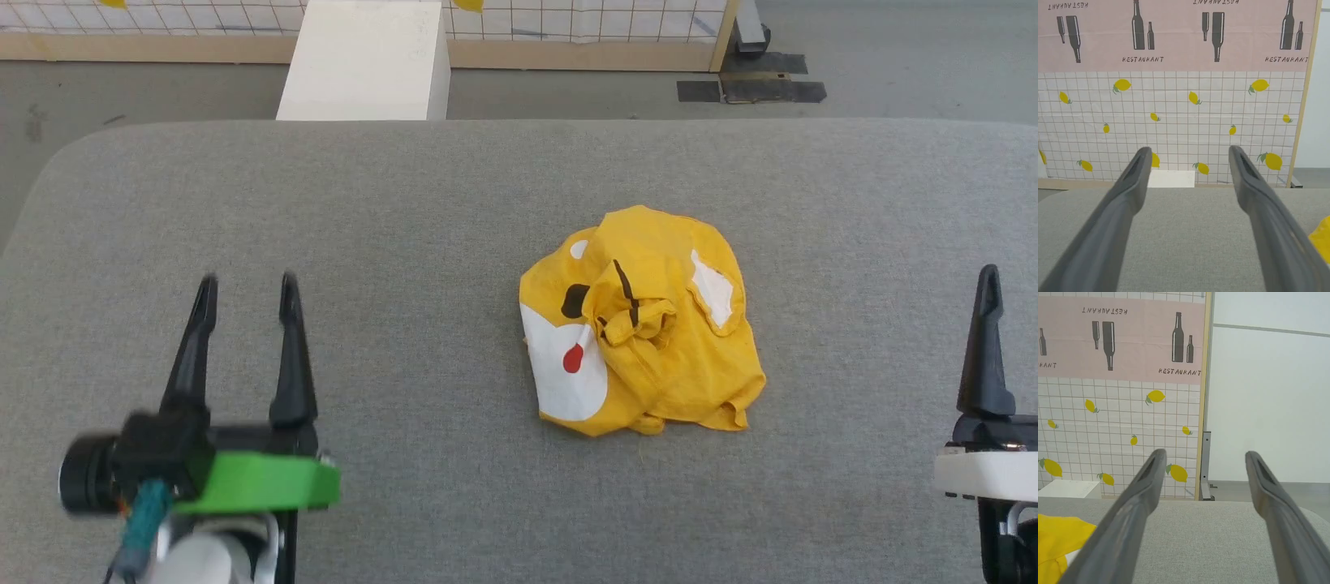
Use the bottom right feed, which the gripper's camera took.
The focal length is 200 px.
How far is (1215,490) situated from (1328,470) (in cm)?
68.1

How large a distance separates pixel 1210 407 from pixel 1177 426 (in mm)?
252

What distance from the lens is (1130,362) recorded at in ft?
2.698

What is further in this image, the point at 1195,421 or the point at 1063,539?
the point at 1195,421

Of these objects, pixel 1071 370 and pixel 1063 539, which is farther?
pixel 1071 370

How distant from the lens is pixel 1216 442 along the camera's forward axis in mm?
1088

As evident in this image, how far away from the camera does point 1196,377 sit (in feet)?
2.702

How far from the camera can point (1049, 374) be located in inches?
33.45

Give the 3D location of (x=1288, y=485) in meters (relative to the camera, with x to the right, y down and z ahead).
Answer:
(0.622, 0.287, 1.148)

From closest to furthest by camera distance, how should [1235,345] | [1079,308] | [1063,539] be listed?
[1063,539]
[1079,308]
[1235,345]

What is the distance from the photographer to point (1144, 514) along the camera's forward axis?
0.260 feet

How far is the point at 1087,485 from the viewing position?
3.082 ft

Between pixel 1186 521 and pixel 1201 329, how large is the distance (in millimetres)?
706

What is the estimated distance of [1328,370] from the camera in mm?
966

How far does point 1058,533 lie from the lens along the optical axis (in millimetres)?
253

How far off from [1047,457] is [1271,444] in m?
1.119

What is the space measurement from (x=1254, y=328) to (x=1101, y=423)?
0.836 m

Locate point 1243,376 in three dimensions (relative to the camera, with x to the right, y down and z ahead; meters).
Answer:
(0.304, -0.311, 0.991)

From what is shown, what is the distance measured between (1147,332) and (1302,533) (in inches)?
34.27

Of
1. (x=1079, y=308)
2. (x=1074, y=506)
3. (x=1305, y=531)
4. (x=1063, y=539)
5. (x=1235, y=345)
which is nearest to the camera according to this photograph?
(x=1305, y=531)

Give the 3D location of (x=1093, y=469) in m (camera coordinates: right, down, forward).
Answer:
(-0.412, 0.145, 0.958)

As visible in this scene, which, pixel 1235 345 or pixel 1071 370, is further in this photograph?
pixel 1235 345

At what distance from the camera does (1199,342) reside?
78.8cm
